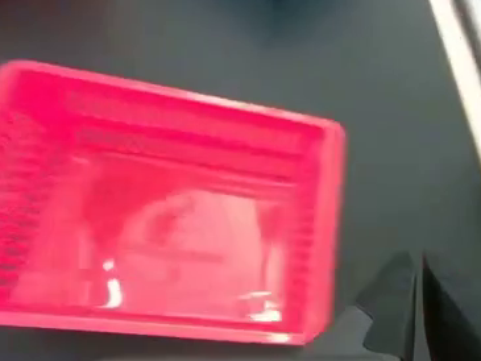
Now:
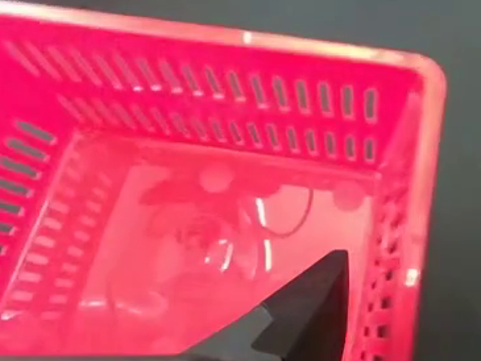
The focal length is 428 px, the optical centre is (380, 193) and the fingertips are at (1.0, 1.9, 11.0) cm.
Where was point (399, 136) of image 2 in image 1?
[310, 163]
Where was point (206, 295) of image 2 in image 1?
[182, 258]
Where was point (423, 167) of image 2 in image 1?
[330, 186]
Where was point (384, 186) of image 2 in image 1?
[298, 192]
